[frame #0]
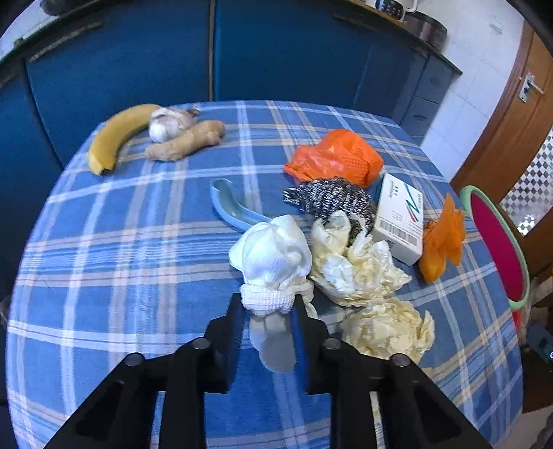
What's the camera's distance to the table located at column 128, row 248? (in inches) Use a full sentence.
The camera's distance to the table located at column 128, row 248 comes out to 5.7 inches.
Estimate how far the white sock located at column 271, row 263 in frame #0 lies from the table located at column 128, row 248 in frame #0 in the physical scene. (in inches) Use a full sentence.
As the crow flies, the table located at column 128, row 248 in frame #0 to the white sock located at column 271, row 263 in frame #0 is 4.8 inches.
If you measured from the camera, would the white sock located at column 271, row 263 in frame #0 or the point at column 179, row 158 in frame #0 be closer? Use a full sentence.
Between the white sock located at column 271, row 263 in frame #0 and the point at column 179, row 158 in frame #0, the lens is nearest to the white sock located at column 271, row 263 in frame #0.
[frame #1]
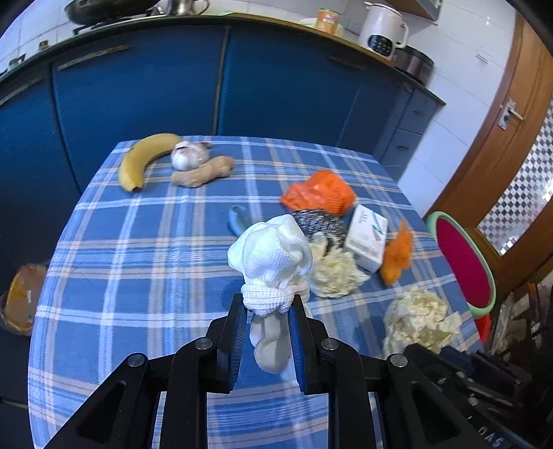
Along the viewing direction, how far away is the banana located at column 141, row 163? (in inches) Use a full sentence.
The banana located at column 141, row 163 has a depth from the camera of 10.7 inches.
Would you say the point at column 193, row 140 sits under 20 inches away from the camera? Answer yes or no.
Yes
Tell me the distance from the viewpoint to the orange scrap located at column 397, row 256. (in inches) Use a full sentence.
The picture puts the orange scrap located at column 397, row 256 at a depth of 8.4 inches.
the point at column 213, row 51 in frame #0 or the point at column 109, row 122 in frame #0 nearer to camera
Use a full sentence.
Comparing the point at column 213, row 51 in frame #0 and the point at column 109, row 122 in frame #0, the smaller distance from the camera belongs to the point at column 109, row 122 in frame #0.
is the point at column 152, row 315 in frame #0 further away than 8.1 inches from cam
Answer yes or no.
No
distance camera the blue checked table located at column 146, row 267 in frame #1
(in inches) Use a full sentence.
Seen from the camera, the blue checked table located at column 146, row 267 in frame #1 lies at a depth of 7.5 inches.
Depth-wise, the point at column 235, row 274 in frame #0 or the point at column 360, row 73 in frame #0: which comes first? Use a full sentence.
Of the point at column 235, row 274 in frame #0 and the point at column 360, row 73 in frame #0, the shallower in depth is the point at column 235, row 274 in frame #0.
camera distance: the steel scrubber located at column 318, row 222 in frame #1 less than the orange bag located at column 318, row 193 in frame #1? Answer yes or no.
Yes
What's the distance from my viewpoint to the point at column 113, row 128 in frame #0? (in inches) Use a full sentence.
The depth at the point at column 113, row 128 in frame #0 is 8.0 inches.
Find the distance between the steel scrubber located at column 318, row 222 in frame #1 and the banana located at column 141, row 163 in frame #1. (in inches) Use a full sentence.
The steel scrubber located at column 318, row 222 in frame #1 and the banana located at column 141, row 163 in frame #1 sit about 9.9 inches from each other.
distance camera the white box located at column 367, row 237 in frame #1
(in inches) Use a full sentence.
The depth of the white box located at column 367, row 237 in frame #1 is 9.9 inches.
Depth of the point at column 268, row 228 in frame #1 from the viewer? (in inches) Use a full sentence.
Measured from the camera, the point at column 268, row 228 in frame #1 is 4.1 inches away.
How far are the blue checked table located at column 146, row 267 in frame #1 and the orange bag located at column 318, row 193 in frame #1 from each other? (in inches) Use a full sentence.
The estimated distance from the orange bag located at column 318, row 193 in frame #1 to the blue checked table located at column 146, row 267 in frame #1 is 8.0 inches.
